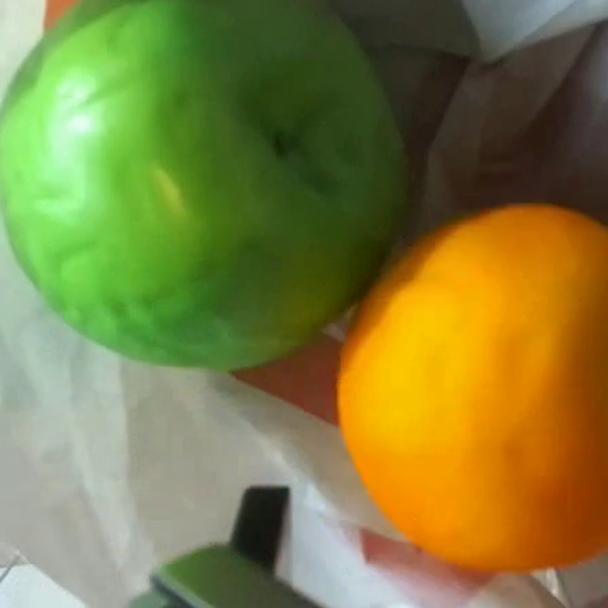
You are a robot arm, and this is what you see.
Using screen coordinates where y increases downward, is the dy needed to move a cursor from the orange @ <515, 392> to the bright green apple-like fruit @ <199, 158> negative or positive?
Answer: negative
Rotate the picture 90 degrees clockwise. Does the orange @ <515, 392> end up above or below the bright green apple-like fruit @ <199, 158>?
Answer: below
